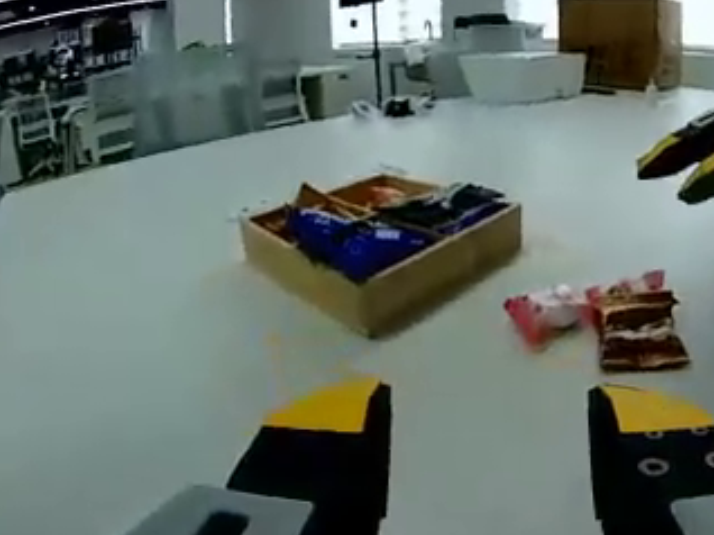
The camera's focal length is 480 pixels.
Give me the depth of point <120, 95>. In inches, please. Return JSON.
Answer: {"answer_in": 101.3}
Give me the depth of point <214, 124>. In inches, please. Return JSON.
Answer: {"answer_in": 53.8}
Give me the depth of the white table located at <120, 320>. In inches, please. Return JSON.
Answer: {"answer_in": 15.9}
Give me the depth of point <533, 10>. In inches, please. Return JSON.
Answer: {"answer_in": 98.5}
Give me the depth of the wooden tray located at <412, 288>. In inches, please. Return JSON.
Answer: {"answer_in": 14.5}
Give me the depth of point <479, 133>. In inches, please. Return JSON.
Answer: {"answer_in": 37.3}
